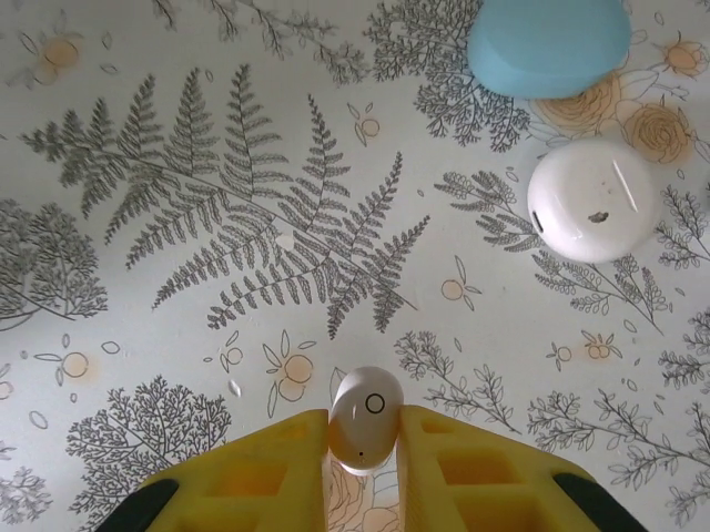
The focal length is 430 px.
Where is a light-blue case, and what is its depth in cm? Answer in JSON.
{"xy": [549, 45], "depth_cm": 15.9}
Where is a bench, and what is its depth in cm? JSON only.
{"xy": [168, 334], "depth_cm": 16.1}
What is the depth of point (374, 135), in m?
0.18
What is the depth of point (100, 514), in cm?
15.3
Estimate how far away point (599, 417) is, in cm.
17.1
